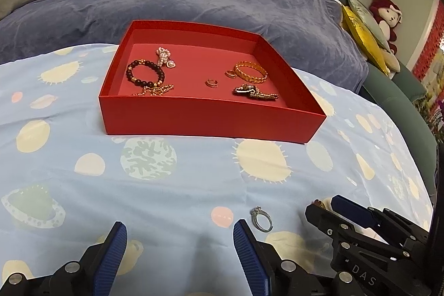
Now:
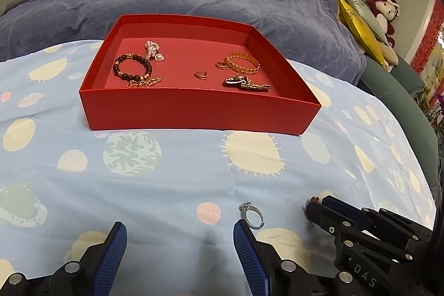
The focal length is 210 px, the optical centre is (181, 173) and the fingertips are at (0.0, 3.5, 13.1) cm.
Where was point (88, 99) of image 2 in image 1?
[106, 104]
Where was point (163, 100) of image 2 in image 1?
[177, 108]
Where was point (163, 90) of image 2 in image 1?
[178, 99]
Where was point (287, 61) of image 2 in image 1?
[293, 71]
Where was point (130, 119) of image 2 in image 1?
[146, 125]
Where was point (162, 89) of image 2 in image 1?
[177, 98]
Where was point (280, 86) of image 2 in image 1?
[286, 96]
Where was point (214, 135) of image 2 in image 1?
[225, 142]
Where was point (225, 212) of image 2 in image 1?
[236, 215]
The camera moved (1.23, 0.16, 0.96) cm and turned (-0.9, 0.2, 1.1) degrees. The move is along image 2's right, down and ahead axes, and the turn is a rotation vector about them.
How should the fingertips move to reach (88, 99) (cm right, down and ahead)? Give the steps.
Same point in image 1: (106, 104)
Lens distortion: too large to triangulate
Depth ≈ 15.8 cm
Right of the camera ≈ -7.9 cm
Down from the camera ≈ -6.3 cm
From the fingertips = (right, down, depth) - fingertips = (-7.9, -6.3, 15.8) - (0.0, 3.5, 13.1) = (-7.9, -9.8, 2.7) cm
Is that point where the fingertips would close? no
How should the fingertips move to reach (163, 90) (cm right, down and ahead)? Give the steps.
Same point in image 1: (178, 99)
Lens distortion: too large to triangulate
Depth ≈ 16.0 cm
Right of the camera ≈ -1.5 cm
Down from the camera ≈ -6.7 cm
From the fingertips = (right, down, depth) - fingertips = (-1.5, -6.7, 16.0) - (0.0, 3.5, 13.1) = (-1.5, -10.2, 2.9) cm
Is that point where the fingertips would close? no
